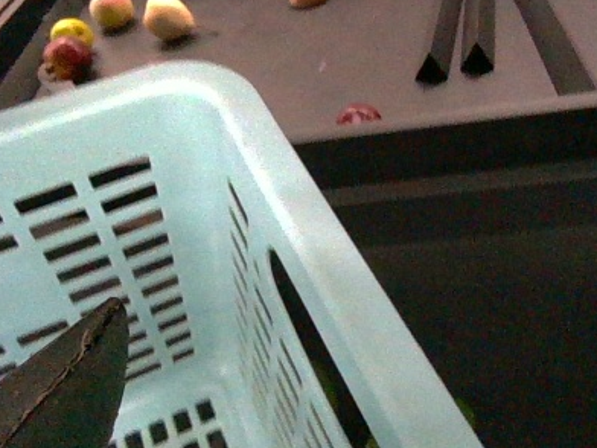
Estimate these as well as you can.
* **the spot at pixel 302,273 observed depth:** 0.183 m
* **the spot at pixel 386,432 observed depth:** 0.155 m
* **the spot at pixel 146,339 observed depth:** 0.323 m
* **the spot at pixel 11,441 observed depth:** 0.071 m
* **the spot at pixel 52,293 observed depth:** 0.277 m
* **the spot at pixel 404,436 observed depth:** 0.148 m
